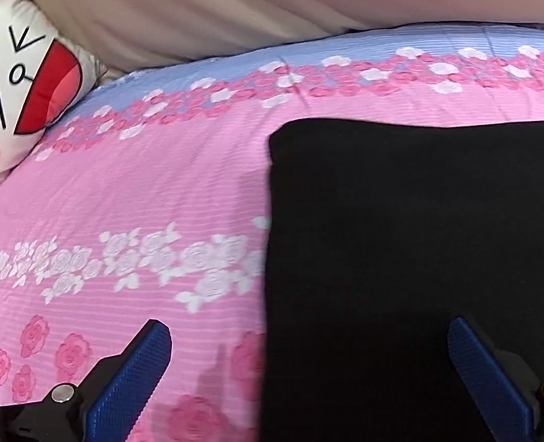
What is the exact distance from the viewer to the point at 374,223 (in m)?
0.144

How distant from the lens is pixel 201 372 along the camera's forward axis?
168mm

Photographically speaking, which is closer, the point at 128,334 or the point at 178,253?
the point at 128,334

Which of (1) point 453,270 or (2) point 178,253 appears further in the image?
(2) point 178,253

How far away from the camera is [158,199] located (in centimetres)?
28.6

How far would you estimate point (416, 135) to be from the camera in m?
0.171

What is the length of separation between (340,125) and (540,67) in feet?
1.168

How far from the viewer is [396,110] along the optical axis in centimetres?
30.2

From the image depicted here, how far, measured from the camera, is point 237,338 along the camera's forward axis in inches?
7.01

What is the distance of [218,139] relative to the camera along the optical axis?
33.2 centimetres

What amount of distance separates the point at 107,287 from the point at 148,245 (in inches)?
1.79

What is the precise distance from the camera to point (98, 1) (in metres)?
0.427

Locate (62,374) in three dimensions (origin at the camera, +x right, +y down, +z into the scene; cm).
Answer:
(-14.5, 10.3, 18.2)

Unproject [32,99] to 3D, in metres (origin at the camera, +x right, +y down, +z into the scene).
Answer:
(-0.427, -0.208, 0.461)

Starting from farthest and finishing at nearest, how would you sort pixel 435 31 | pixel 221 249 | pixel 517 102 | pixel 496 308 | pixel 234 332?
1. pixel 435 31
2. pixel 517 102
3. pixel 221 249
4. pixel 234 332
5. pixel 496 308

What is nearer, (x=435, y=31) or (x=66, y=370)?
(x=66, y=370)

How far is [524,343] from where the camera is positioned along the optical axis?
93 millimetres

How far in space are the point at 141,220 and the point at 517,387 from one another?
275 mm

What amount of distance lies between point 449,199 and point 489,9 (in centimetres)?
43.6

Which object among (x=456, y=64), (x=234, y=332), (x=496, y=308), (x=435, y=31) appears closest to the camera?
(x=496, y=308)

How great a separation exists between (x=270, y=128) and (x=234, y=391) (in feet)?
0.794

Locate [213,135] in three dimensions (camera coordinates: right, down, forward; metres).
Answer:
(-0.061, -0.087, 0.341)

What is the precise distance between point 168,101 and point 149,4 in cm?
17.6
